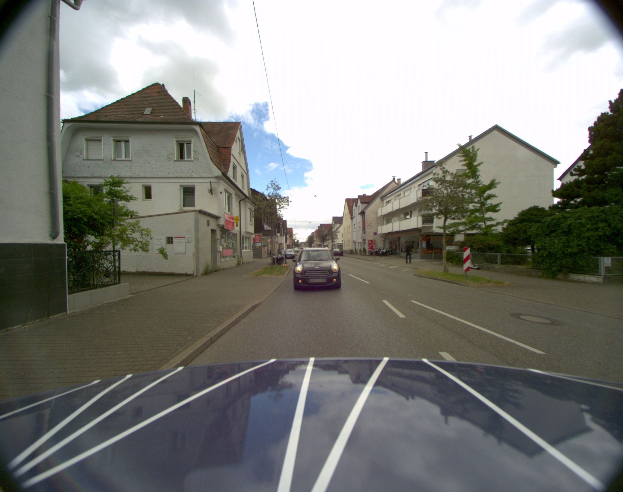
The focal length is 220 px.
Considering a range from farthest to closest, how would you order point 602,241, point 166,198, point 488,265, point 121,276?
point 166,198 > point 488,265 > point 121,276 > point 602,241

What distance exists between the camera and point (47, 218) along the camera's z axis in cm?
443

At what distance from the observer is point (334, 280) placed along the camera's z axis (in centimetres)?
819

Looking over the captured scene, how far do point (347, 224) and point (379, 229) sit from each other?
14909mm

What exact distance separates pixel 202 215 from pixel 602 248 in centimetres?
1723

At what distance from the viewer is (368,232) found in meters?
35.5

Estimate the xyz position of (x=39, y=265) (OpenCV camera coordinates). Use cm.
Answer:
(-544, 33, 436)

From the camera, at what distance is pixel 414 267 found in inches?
657

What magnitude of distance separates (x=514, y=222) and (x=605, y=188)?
3.19 m

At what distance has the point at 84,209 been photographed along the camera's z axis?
5.93m

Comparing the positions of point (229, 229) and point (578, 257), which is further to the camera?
point (229, 229)

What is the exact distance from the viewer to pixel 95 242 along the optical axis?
20.5 feet

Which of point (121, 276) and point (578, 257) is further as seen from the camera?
point (121, 276)

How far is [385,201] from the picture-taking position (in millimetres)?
34473

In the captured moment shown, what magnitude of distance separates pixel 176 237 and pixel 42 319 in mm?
7463

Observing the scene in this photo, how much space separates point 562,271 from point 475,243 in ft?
21.5

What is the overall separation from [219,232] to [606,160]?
63.2 feet

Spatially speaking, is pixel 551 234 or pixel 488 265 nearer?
pixel 551 234

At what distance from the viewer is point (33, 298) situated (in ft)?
13.9

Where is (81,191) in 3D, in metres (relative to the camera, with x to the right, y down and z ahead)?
(-6.71, -1.66, 6.35)

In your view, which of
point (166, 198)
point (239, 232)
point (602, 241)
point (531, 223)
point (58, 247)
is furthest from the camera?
point (239, 232)

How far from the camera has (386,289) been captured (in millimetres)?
8536

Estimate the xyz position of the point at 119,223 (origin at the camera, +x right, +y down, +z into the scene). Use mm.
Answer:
(-5941, -771, 6710)
